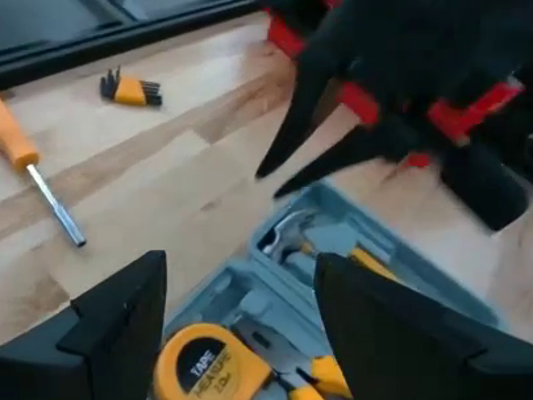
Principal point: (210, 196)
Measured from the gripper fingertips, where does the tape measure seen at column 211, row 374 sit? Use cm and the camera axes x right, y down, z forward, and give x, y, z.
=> [-1.0, 8.6, 14.0]
